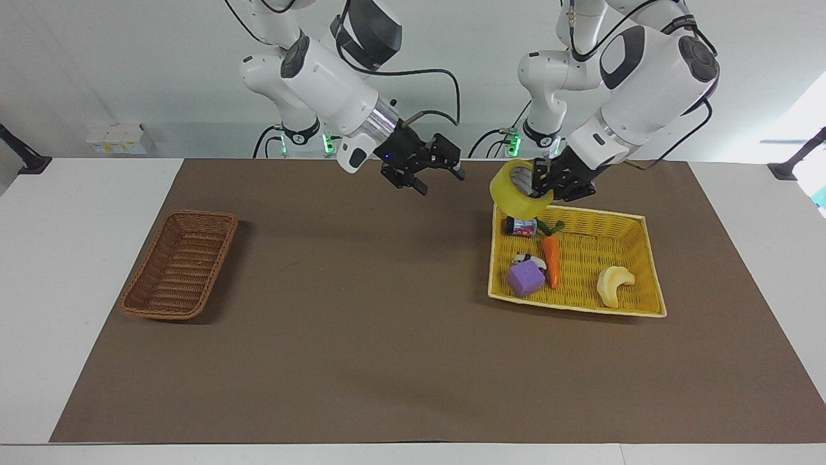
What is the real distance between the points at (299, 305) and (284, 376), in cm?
16.6
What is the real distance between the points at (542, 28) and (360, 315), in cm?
132.7
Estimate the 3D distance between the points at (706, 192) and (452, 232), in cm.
78.5
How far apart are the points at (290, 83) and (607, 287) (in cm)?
80.9
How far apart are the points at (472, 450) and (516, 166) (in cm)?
55.9
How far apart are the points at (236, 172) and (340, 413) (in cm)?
78.3
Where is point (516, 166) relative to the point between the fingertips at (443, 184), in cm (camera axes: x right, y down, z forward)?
14.1, -3.5, 0.3
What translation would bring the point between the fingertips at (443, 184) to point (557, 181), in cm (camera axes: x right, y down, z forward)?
19.9, 0.1, -5.4
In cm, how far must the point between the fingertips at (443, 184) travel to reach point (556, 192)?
21.7
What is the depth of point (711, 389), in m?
0.848
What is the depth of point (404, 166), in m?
0.706
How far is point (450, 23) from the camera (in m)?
1.538
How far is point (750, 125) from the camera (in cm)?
193.8
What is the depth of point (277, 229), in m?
1.083
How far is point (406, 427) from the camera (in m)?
0.792
